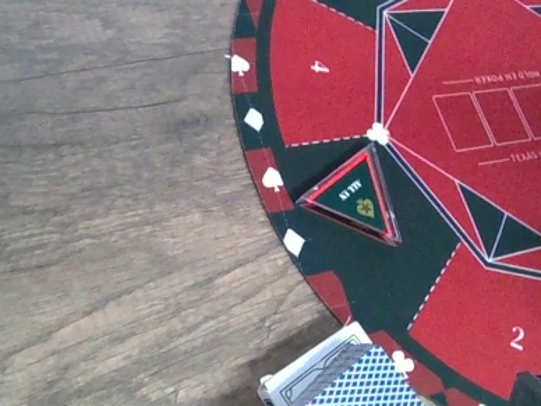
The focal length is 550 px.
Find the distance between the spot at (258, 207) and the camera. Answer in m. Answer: 0.331 meters
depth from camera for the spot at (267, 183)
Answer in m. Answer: 0.337 meters
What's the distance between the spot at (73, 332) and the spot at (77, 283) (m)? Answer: 0.025 meters
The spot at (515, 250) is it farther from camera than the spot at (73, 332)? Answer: Yes
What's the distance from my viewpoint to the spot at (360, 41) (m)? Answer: 0.405 meters
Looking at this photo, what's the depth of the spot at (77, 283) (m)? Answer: 0.282 meters
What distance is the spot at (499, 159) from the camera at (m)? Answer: 0.400 meters
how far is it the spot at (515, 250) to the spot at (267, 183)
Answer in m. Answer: 0.177 meters
